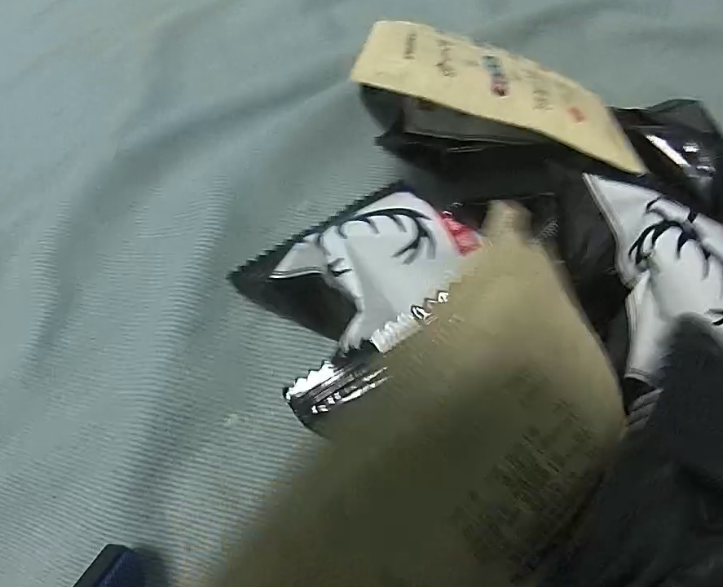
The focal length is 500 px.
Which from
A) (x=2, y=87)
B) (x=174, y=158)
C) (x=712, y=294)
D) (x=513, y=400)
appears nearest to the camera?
(x=513, y=400)

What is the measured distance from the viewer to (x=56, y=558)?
0.097m

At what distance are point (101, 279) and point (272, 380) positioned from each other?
0.201 feet

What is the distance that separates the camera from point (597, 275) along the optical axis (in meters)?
0.101

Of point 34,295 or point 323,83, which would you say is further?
point 323,83

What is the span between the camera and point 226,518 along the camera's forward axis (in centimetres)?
10.3

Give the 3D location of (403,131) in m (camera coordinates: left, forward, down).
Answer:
(-0.012, 0.138, -0.047)

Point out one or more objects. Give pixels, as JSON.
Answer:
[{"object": "tan paper-look packet", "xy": [398, 525]}]

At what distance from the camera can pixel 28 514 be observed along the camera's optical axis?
10.2 centimetres

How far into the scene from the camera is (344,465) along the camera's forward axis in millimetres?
63

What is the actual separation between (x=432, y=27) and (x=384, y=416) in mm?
173

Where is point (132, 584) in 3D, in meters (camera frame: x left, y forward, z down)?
(0.050, 0.086, 0.060)

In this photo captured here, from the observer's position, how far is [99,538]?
0.100m

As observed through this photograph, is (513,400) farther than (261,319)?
No

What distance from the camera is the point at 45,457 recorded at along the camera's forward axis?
0.358 feet

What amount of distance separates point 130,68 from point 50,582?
0.187 m

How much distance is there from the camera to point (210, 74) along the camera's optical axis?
0.171 meters

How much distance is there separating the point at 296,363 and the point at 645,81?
0.596 feet
